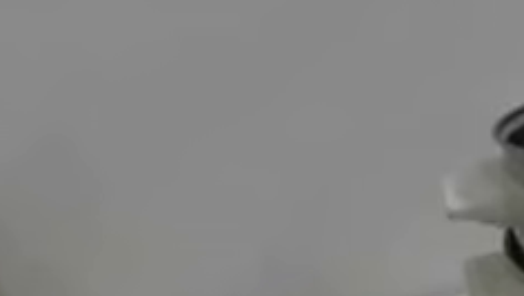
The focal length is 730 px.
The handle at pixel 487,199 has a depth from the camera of 40.5 cm.
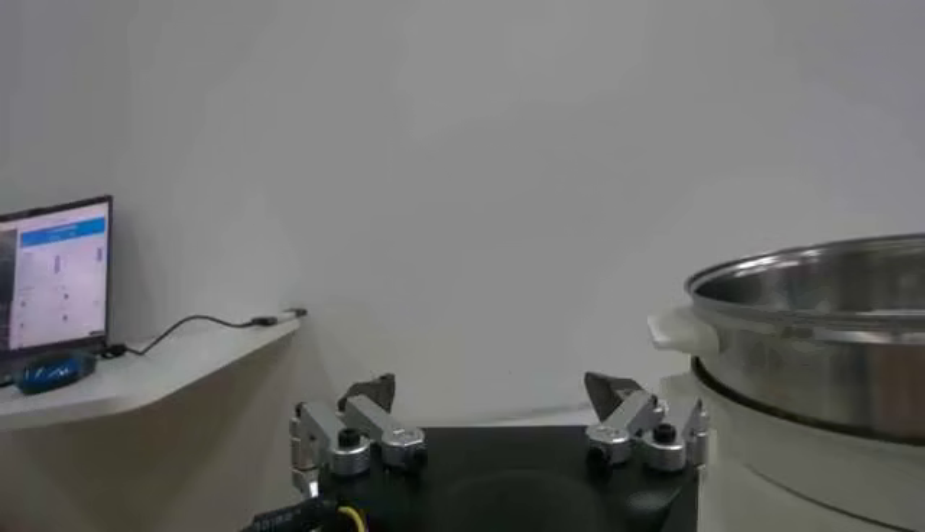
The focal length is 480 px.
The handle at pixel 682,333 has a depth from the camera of 36.9 cm.
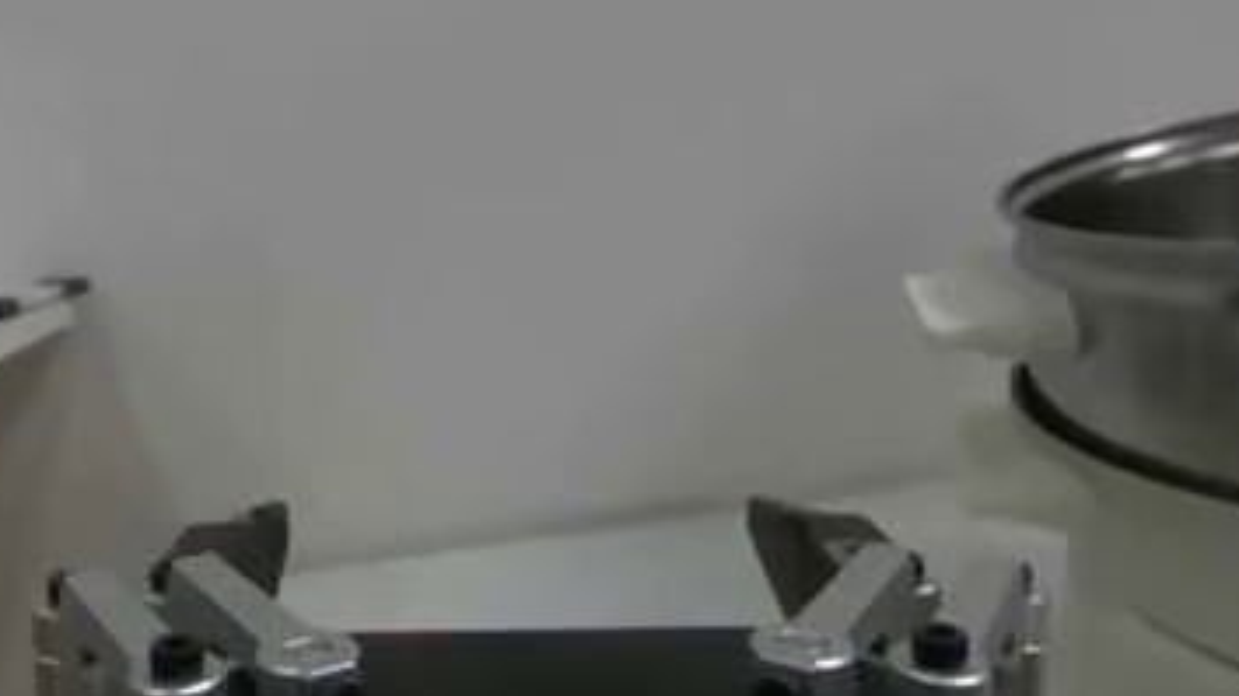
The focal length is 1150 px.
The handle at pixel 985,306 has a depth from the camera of 38.2 cm.
